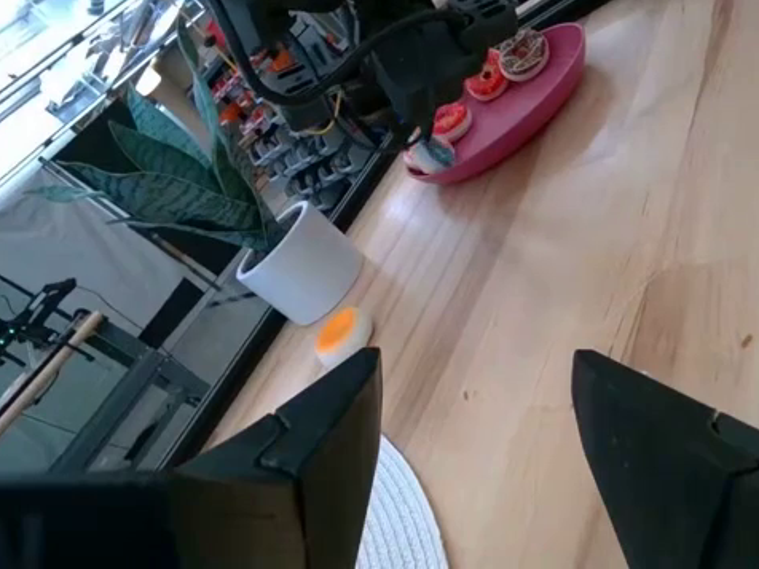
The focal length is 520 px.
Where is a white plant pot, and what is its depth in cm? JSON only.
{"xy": [303, 276], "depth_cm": 44.8}
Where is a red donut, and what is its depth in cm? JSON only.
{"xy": [483, 91], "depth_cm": 52.7}
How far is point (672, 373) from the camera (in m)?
0.198
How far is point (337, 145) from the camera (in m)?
2.957
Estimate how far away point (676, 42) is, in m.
0.362
